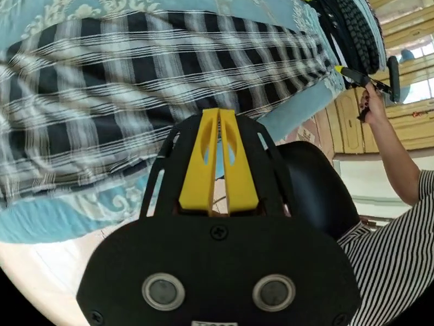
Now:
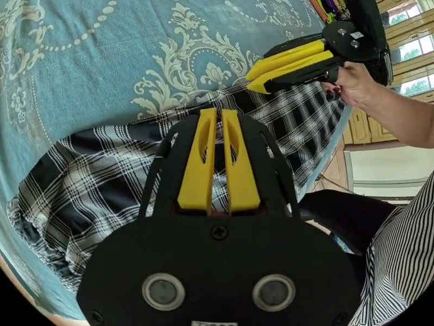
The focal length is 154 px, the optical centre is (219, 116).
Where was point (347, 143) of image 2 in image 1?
[337, 152]
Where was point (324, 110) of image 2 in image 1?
[259, 70]
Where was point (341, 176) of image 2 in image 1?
hidden
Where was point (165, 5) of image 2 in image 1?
out of view
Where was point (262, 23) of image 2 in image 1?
out of view
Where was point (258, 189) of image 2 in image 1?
on the gripper
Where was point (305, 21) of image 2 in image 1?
out of view
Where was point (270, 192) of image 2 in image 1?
on the gripper
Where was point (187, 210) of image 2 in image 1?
on the gripper
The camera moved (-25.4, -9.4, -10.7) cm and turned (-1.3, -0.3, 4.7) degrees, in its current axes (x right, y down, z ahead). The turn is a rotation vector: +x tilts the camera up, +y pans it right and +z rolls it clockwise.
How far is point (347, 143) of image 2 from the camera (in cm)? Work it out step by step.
Match in image 1: (337, 152)
Lens distortion: too large to triangulate
Estimated depth ≈ 171.3 cm
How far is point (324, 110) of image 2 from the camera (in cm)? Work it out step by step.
Match in image 1: (259, 70)
Lens distortion: too large to triangulate
Estimated depth ≈ 42.1 cm
